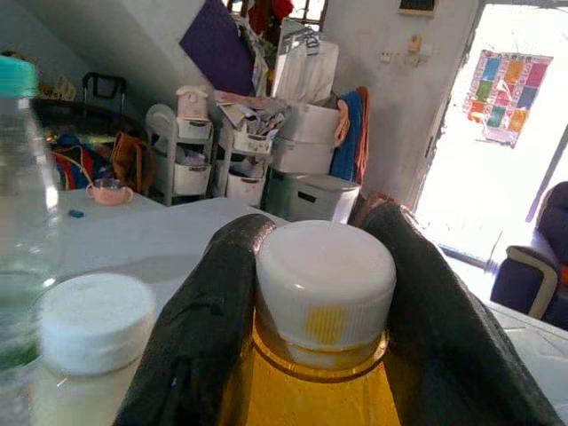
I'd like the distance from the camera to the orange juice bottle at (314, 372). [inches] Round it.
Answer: 3
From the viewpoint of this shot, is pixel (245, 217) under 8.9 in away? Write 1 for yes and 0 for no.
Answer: 1
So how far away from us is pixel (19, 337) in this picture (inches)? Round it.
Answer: 7
